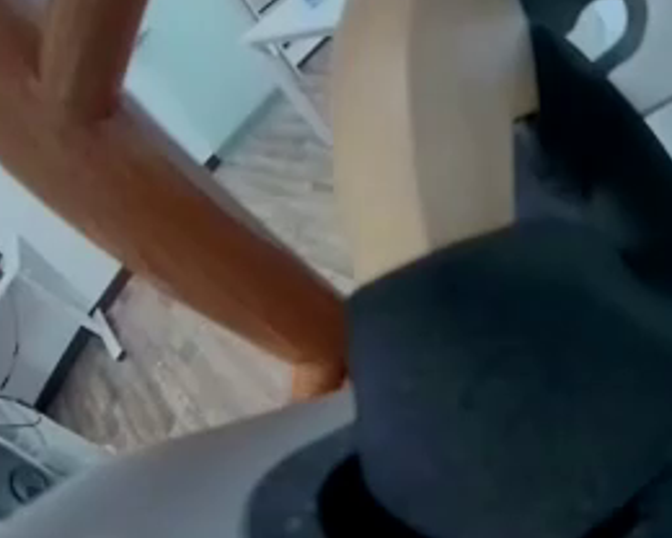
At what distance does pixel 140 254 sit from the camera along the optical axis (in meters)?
0.11

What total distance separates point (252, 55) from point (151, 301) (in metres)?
1.84

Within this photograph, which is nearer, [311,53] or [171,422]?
[171,422]

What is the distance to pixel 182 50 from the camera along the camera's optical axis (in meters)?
2.43

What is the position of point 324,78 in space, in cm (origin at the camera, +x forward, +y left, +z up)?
(289.8, 15.2, 147.6)

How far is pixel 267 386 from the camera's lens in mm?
1620

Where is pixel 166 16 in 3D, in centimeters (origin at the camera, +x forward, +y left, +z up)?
(228.7, 121.7, 156.7)

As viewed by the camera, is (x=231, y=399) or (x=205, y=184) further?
(x=231, y=399)

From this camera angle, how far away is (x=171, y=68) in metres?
2.45

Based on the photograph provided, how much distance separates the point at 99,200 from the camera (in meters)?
0.10

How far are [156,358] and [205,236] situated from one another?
225.8 centimetres

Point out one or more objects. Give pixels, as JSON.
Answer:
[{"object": "hanger", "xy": [420, 107]}]

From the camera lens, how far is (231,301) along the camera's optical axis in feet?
0.42

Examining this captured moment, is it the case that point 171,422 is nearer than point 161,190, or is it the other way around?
point 161,190

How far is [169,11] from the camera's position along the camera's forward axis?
7.490ft

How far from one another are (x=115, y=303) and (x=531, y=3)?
3.02 m

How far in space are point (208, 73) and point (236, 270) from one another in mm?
2962

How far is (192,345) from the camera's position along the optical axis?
200.7 cm
